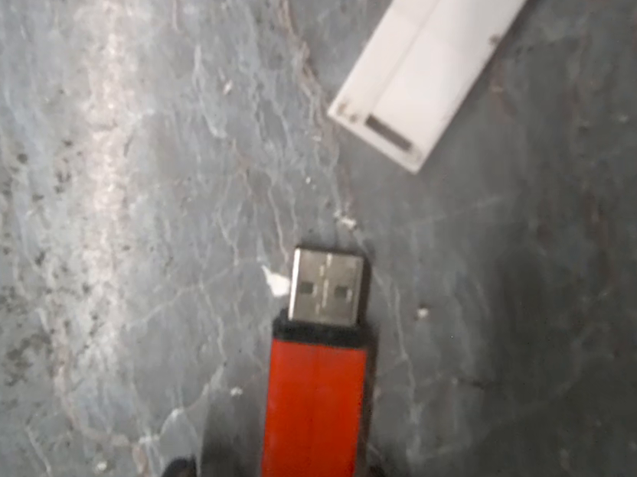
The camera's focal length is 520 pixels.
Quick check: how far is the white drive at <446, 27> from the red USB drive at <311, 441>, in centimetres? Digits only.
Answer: 6.9
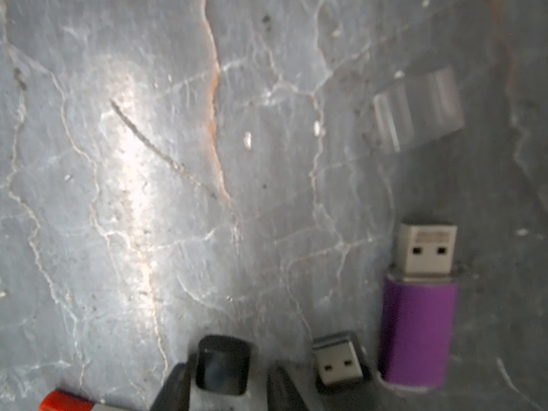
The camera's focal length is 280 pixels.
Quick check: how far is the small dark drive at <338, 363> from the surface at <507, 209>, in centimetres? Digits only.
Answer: 6.0
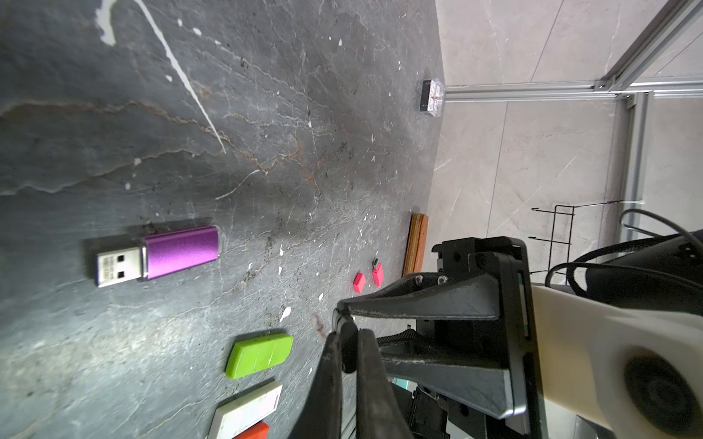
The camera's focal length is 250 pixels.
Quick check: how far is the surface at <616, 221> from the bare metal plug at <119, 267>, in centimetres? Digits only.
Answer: 93.3
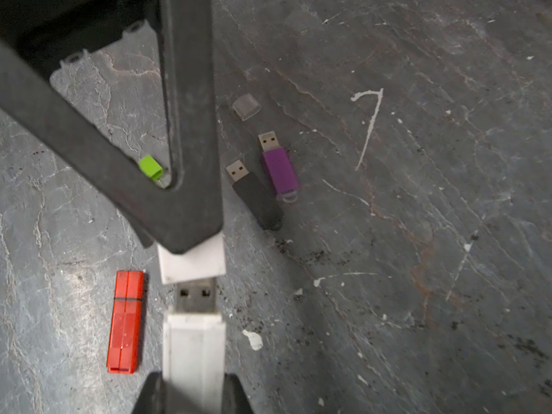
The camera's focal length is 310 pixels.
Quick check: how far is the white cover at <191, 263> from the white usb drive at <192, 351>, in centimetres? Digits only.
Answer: 2.5
